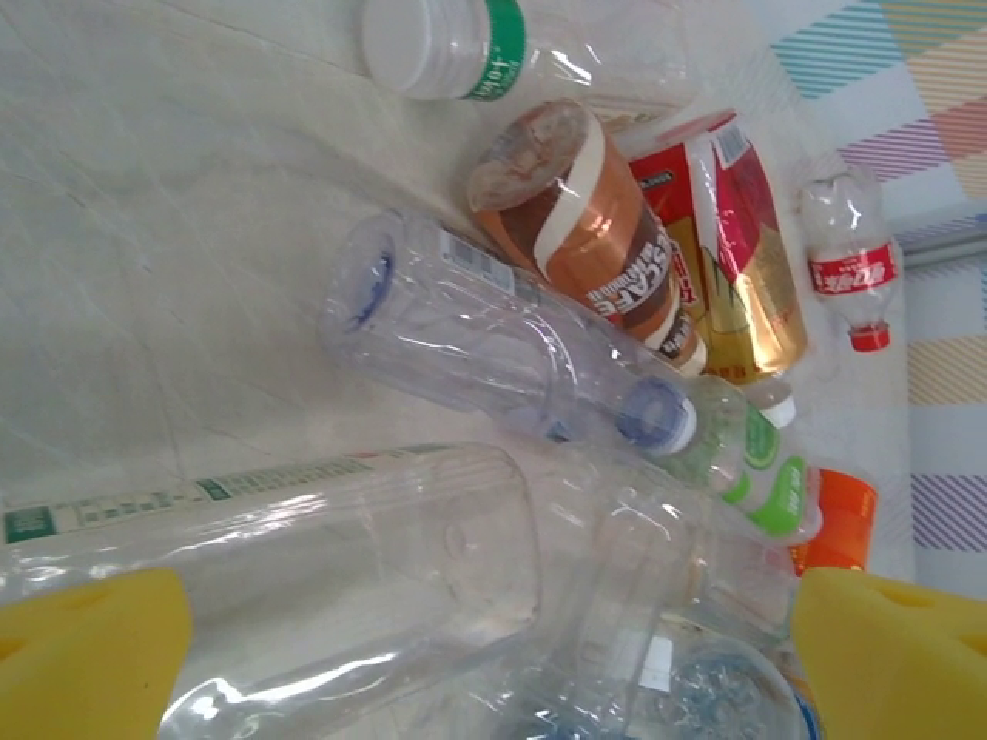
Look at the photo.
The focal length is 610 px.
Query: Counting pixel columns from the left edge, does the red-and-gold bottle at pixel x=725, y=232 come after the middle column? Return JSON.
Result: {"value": "yes"}
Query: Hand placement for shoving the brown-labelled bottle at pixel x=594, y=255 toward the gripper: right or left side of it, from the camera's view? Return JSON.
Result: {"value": "right"}
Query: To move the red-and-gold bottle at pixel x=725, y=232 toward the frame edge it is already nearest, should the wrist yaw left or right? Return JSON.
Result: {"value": "left"}
